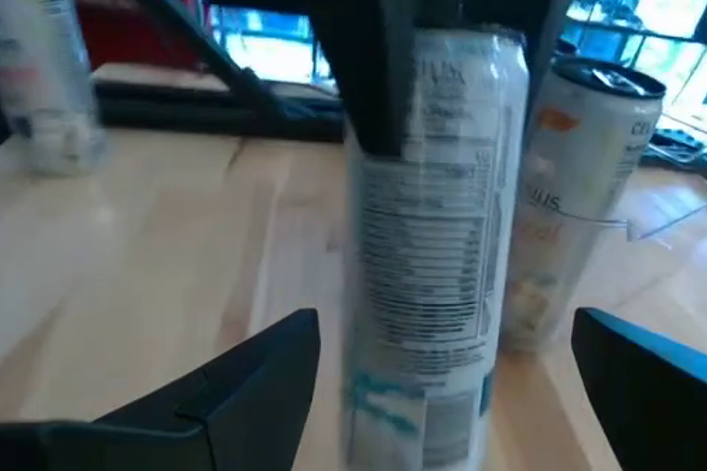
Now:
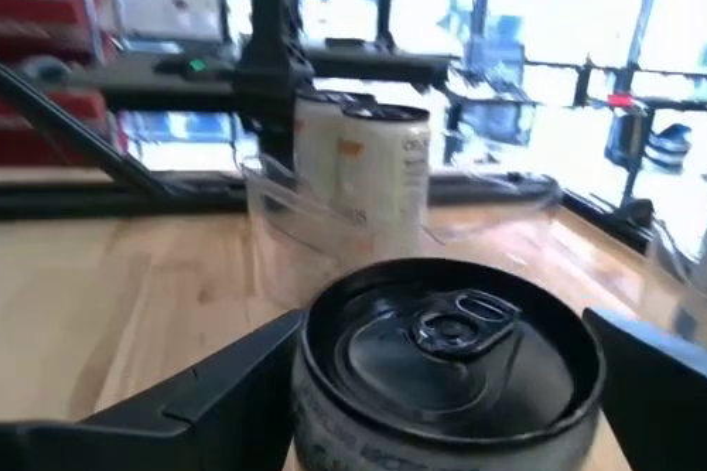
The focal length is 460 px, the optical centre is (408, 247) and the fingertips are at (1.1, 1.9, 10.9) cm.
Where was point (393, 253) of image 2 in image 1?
[575, 248]
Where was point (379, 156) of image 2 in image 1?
[598, 136]
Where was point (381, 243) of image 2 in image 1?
[565, 236]
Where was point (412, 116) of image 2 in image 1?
[649, 93]
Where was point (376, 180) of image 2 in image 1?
[585, 163]
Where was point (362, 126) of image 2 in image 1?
[583, 97]
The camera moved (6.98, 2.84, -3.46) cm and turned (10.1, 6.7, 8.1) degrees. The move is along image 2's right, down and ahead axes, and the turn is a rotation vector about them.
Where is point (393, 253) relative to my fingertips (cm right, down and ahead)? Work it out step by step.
In image 1: (575, 248)
Lens distortion: small
Corrected for the turn = (575, 248) rotated by (-10.1, -6.7, -8.1) degrees = (522, 309)
Shift in x = 522 − 393 = 129 px
Pixels from centre = 522 − 408 = 114 px
Depth = (focal length × move right − pixels from centre × move ahead) ÷ shift = (460 × 6.98 − 114 × (-3.46)) ÷ 129 = (3210.8 − (-394.44)) ÷ 129 = 3605.24 ÷ 129 = 27.9 cm
Right of the camera = (x − centre x) × depth ÷ focal length = (393 − 408) × 27.9 ÷ 460 = -0.9 cm
Down from the camera = (y − centre y) × depth ÷ focal length = (253 − 247) × 27.9 ÷ 460 = 0.4 cm
Offset = (right, down, depth) − fingertips = (-0.9, 0.4, 27.9) − (1.1, 1.9, 10.9) = (-2.0, -1.5, 17.0) cm
Between the fingers? no
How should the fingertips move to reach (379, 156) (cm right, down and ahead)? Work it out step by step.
In image 1: (598, 136)
Lens distortion: small
Corrected for the turn = (598, 136) rotated by (-10.1, -6.7, -8.1) degrees = (523, 201)
Shift in x = 523 − 379 = 144 px
Pixels from centre = 523 − 408 = 115 px
Depth = (focal length × move right − pixels from centre × move ahead) ÷ shift = (460 × 6.98 − 115 × (-3.46)) ÷ 144 = (3210.8 − (-397.9)) ÷ 144 = 3608.7 ÷ 144 = 25.1 cm
Right of the camera = (x − centre x) × depth ÷ focal length = (379 − 408) × 25.1 ÷ 460 = -1.6 cm
Down from the camera = (y − centre y) × depth ÷ focal length = (156 − 247) × 25.1 ÷ 460 = -5.0 cm
Offset = (right, down, depth) − fingertips = (-1.6, -5.0, 25.1) − (1.1, 1.9, 10.9) = (-2.7, -6.9, 14.2) cm
Between the fingers? no
